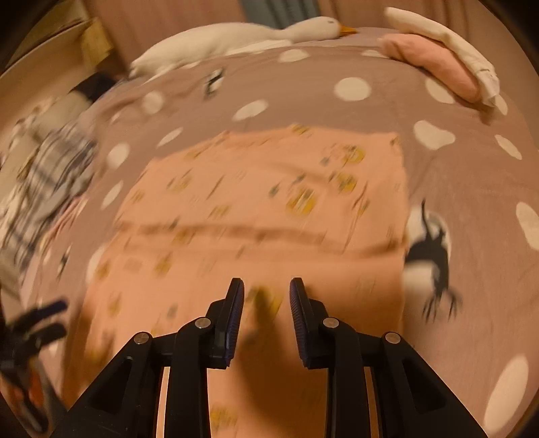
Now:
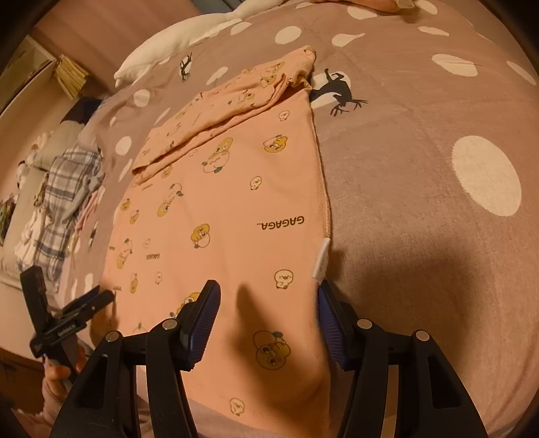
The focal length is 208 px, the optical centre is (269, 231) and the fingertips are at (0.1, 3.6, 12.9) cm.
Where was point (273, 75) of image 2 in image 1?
[348, 177]
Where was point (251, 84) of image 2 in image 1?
[308, 169]
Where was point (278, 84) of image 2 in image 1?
[357, 204]
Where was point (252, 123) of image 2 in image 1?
[316, 273]
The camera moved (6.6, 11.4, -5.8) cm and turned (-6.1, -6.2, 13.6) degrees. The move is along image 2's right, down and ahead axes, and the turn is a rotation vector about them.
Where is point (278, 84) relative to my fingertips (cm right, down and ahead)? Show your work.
Match in image 1: (357, 204)
Lens distortion: significant, but it mostly cancels in the depth
Without the rotation = (357, 204) rotated by (6.1, 6.2, -13.6) degrees = (375, 155)
Parallax in x = 375 - 278 = 97 px
Pixels from centre = 375 - 269 = 106 px
Depth = (focal length * move right - pixels from centre * move ahead) / parallax = (208 * 6.6 - 106 * (-5.8)) / 97 = (1372.8 - (-614.8)) / 97 = 1987.6 / 97 = 20.5 cm
Right of the camera: about 1.1 cm
Down from the camera: about -17.8 cm
From the fingertips = (right, down, depth) - fingertips = (1.1, -17.8, 20.5) - (0.1, 3.6, 12.9) = (1.0, -21.4, 7.6) cm
Would the fingertips close on that exact spot? no
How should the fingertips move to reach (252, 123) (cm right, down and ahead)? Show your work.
Match in image 1: (316, 273)
Lens distortion: too large to triangulate
Depth: about 19.2 cm
Right of the camera: about -1.7 cm
Down from the camera: about -11.1 cm
From the fingertips = (right, down, depth) - fingertips = (-1.7, -11.1, 19.2) - (0.1, 3.6, 12.9) = (-1.8, -14.7, 6.3) cm
Would the fingertips close on that exact spot? no
